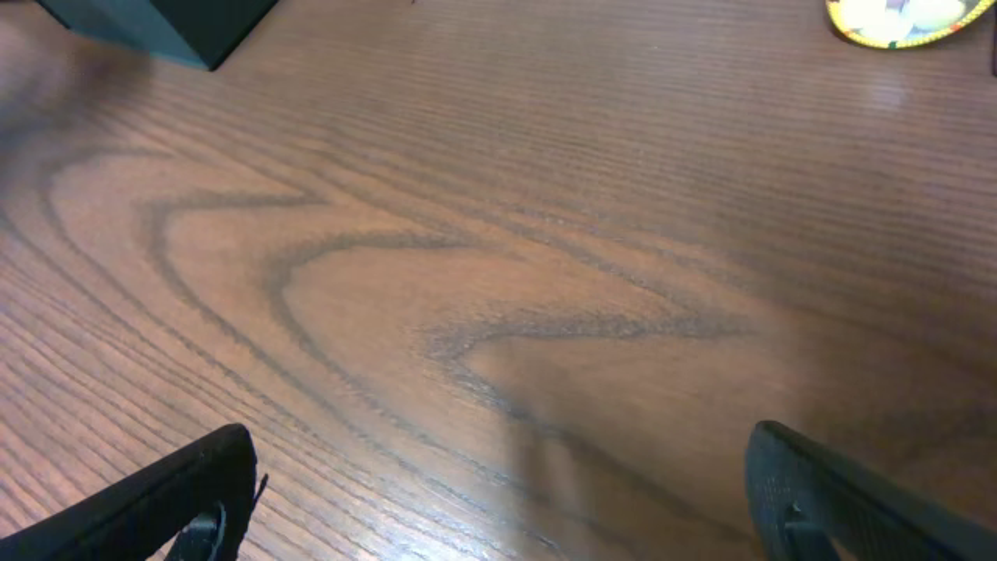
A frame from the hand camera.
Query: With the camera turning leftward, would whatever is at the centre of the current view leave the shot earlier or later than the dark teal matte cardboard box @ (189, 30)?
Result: earlier
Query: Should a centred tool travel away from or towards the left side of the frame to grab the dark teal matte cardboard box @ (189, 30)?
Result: towards
